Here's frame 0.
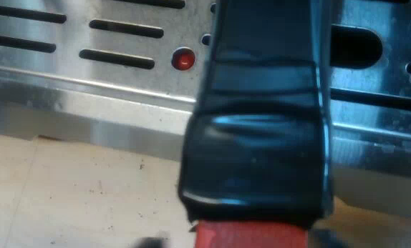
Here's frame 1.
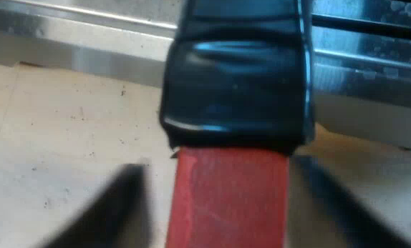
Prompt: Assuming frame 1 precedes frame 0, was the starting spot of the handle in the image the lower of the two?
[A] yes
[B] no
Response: B

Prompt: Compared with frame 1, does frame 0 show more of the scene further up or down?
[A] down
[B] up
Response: B

